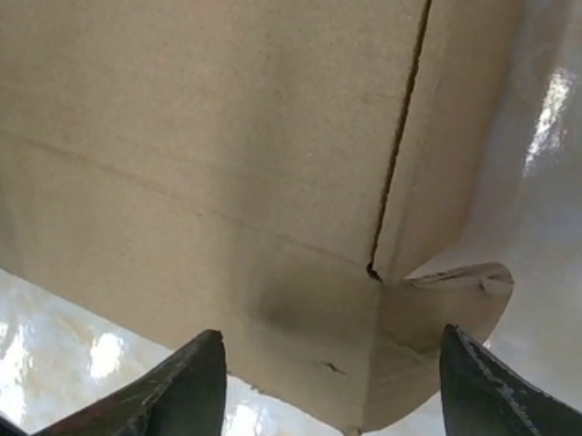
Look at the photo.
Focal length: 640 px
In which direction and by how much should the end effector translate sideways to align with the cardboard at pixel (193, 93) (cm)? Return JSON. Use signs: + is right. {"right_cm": -3.1}
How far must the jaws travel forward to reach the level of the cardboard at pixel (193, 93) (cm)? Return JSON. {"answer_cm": 3.9}
